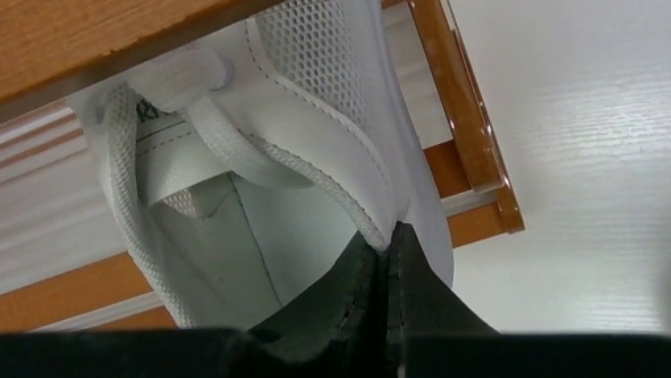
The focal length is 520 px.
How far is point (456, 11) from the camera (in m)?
0.35
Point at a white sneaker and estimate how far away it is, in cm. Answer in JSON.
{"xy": [258, 144], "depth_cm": 11.5}
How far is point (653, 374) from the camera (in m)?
0.03
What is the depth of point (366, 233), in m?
0.13
